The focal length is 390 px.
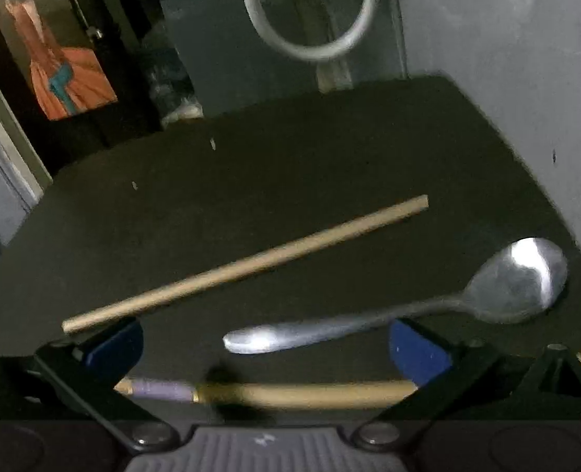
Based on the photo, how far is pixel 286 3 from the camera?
64.0 centimetres

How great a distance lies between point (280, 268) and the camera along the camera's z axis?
0.702 ft

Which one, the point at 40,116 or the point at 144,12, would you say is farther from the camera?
the point at 144,12

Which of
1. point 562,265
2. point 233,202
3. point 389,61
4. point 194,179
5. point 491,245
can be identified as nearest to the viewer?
point 562,265

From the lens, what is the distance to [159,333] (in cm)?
20.0

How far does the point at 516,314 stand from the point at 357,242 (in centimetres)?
9.6

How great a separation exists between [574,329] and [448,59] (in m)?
0.313

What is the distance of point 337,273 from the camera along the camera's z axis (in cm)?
20.0

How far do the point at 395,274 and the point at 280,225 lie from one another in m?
0.082

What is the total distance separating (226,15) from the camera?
0.865 metres

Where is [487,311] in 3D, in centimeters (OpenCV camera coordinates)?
(8.8, 3.3, 15.5)

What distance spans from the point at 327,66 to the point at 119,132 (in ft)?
4.170

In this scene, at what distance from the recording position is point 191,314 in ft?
0.670

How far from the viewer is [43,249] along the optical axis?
30.6 centimetres

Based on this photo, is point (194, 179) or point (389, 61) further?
point (389, 61)

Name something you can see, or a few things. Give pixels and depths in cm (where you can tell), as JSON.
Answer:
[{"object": "metal spoon", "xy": [408, 309]}, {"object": "wooden chopstick", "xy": [246, 264], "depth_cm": 21.6}, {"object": "dark table", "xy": [314, 157], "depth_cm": 28.8}]

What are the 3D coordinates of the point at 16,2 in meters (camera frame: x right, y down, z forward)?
(-1.199, -1.040, 1.167)

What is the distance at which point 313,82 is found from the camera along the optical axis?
0.992m
